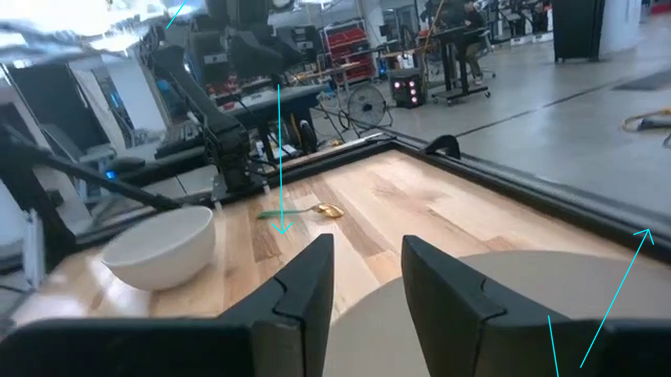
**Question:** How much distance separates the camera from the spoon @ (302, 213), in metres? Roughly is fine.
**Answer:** Close to 0.6 m.

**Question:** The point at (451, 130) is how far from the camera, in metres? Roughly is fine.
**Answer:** It's 3.6 m away.

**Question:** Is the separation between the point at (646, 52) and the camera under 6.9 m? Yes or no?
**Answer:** yes

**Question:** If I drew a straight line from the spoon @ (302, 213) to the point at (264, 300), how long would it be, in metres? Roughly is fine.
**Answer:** Approximately 0.5 m.

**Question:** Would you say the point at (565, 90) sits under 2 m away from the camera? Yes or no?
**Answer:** no

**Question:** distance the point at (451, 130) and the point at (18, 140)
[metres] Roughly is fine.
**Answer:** Around 3.5 m.

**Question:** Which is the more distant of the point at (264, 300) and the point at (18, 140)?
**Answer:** The point at (18, 140) is further.

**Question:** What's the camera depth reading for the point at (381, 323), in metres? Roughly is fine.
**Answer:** Around 0.3 m.

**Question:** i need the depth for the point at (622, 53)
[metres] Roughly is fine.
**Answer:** Roughly 4.8 m from the viewpoint.

